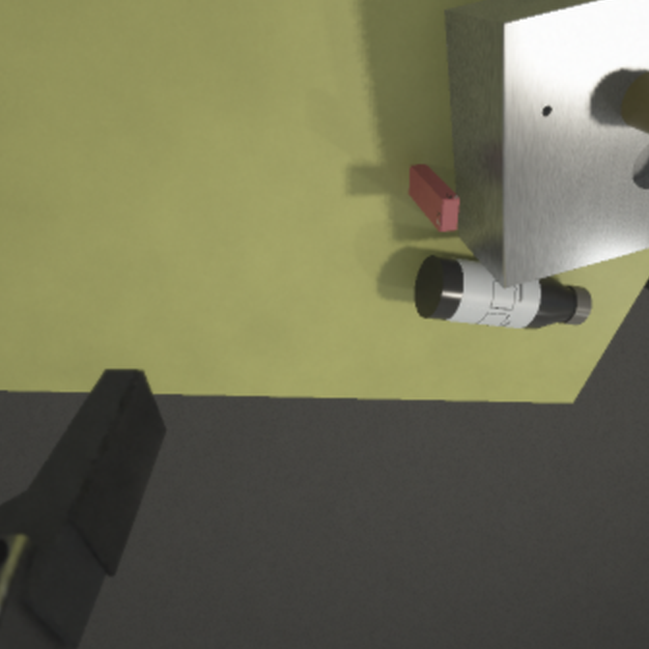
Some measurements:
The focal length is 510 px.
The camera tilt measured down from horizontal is 54 deg.
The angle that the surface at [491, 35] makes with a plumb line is 0 deg.
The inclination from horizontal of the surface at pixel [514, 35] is 1 deg.
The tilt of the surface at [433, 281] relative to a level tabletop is 89 deg.
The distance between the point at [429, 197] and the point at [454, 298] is 7.3 centimeters.
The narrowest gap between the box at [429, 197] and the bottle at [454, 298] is 3.9 centimeters.
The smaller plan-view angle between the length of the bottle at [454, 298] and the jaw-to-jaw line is 16 deg.
